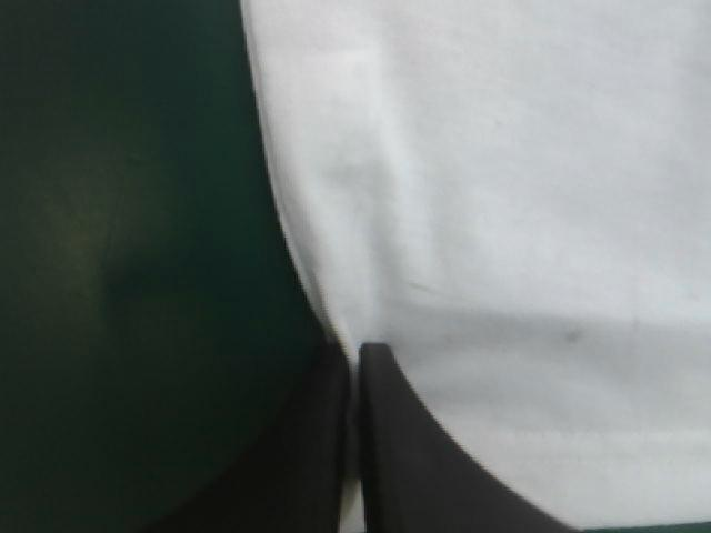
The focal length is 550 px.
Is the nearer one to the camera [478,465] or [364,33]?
[478,465]

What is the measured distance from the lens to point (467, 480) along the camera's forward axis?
0.069 meters

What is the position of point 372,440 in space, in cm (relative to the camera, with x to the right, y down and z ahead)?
(0.3, 3.0, 8.3)

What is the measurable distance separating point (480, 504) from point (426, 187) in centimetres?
6.1

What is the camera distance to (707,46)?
10.5 centimetres

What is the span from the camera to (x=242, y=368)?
0.381ft

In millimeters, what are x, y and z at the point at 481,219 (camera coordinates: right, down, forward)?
(26, -4, 111)

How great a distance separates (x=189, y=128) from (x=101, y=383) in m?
0.058

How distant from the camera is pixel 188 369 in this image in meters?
0.116

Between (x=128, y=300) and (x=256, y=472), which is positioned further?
(x=128, y=300)

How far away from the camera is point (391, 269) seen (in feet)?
0.365

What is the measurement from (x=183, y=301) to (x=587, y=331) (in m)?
0.084

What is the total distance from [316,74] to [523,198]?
4.8cm

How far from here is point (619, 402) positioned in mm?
123

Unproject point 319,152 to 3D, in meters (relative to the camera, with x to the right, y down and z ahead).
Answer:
(-0.006, -0.017, 0.105)

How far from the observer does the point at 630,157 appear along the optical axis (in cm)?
11.1

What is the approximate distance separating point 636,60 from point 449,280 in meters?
0.055

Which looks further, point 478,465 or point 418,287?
point 418,287

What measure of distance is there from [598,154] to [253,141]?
68mm

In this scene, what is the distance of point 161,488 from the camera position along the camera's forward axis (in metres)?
0.125

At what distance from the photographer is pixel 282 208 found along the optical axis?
106 mm
